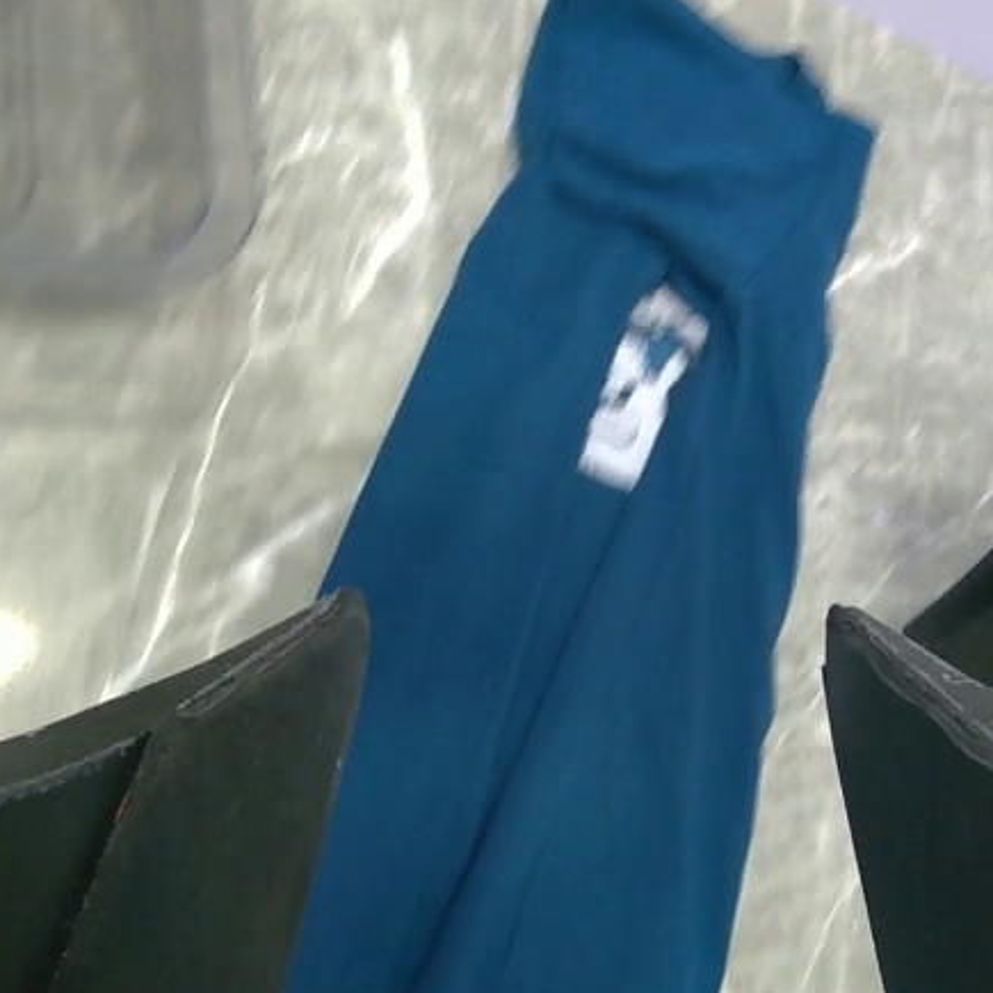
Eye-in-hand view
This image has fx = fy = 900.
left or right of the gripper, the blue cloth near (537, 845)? Compared with the jaws, the blue cloth near (537, 845) is off to the left.
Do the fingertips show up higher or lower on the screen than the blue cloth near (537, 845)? In the photo, the fingertips appear higher than the blue cloth near (537, 845).
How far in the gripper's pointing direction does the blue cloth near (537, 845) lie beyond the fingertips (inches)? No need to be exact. Along where the gripper points, the separation between its tips and the blue cloth near (537, 845) is 2 in.
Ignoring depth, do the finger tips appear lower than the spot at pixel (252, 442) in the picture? Yes.
